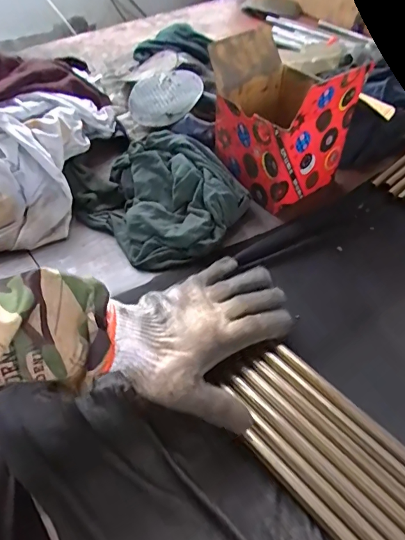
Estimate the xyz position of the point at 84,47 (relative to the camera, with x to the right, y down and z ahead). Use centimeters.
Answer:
(-26.0, -49.1, 94.9)

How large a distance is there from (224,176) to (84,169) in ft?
0.646

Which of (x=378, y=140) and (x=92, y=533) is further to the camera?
(x=378, y=140)

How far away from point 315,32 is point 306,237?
2.190 ft

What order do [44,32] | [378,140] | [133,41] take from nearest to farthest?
[378,140]
[133,41]
[44,32]

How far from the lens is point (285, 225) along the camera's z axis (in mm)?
558

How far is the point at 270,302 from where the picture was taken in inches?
17.11

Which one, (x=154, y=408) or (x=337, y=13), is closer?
(x=154, y=408)

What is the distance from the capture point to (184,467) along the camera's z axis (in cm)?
37.3

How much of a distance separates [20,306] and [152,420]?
0.169m

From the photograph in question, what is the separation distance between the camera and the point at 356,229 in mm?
553

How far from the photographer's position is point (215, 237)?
0.518m

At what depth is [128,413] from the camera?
0.395 m

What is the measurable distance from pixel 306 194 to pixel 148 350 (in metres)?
0.352

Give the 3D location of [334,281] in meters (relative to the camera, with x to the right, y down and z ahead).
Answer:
(0.151, 0.014, 0.493)

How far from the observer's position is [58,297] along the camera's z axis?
32.3 centimetres

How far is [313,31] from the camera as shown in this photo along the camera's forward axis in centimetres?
97.7

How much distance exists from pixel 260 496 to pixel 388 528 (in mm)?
97

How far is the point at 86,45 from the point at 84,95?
14.50 inches

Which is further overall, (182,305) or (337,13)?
(337,13)

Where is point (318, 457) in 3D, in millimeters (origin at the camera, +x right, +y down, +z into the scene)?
(98, 157, 364)

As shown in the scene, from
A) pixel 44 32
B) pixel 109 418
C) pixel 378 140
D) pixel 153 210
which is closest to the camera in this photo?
pixel 109 418

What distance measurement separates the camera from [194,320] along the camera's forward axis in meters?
0.376
